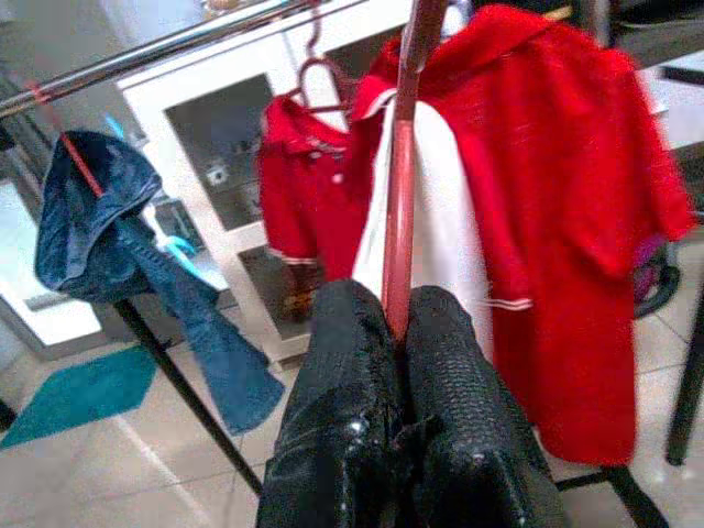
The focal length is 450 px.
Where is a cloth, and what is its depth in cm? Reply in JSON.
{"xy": [96, 253], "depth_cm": 45.0}
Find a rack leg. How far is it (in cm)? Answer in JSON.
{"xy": [128, 312], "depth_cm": 64.9}
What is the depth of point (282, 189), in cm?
65.2
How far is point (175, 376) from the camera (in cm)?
71.1
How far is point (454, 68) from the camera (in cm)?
47.8
